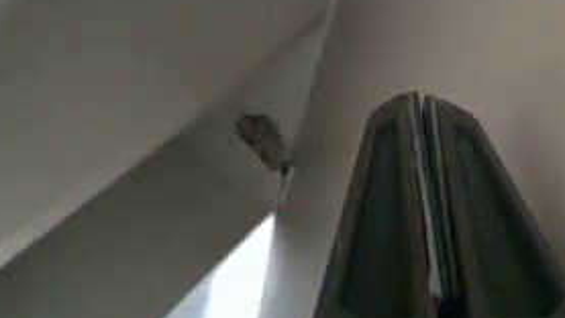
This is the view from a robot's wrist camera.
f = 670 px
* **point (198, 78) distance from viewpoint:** 39.1 centimetres
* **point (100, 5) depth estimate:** 40.8 centimetres
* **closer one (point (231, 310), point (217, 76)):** point (217, 76)
